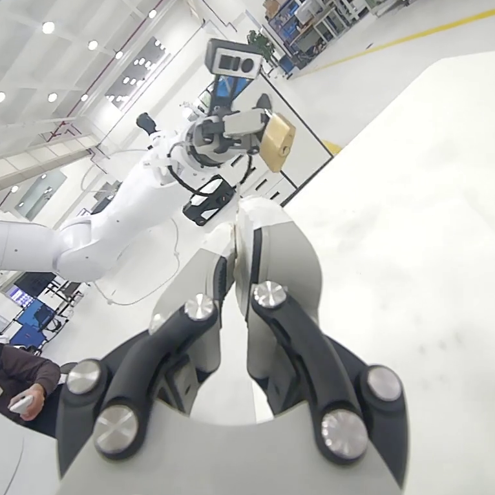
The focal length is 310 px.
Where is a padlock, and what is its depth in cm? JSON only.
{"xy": [277, 142], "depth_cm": 27.3}
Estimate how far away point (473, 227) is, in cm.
30.3
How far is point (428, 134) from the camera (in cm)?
47.0
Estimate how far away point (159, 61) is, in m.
6.21
